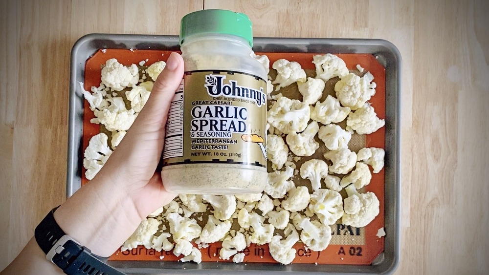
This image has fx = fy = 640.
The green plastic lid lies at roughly 612 mm from the camera.
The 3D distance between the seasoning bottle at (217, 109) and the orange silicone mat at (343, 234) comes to 329 mm.
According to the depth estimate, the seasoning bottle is 611 mm from the camera.
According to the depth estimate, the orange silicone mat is 853 mm from the camera.
